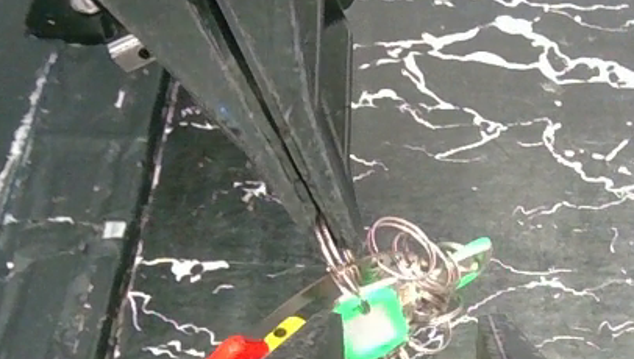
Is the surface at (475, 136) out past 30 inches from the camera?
no
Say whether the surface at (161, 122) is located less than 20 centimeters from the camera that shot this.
no
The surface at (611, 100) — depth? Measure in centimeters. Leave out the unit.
35.0
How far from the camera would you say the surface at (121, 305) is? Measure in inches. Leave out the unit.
13.3
